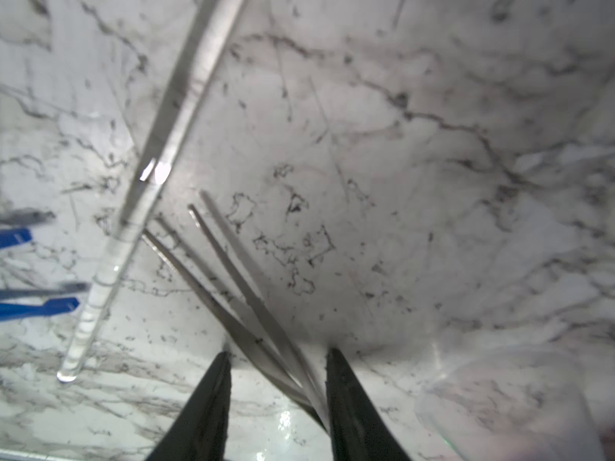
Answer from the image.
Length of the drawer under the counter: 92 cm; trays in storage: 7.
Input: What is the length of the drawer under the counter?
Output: 92 cm
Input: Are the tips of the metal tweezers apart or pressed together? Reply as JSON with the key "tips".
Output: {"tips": "apart"}
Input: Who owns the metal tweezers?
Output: The photo can't tell me who owns them.
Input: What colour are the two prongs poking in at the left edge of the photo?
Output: Blue
Input: Let me know the depth of the silver tweezers at (268, 322). Reply in plain English.
Output: Roughly 8.7 centimeters from the viewpoint.
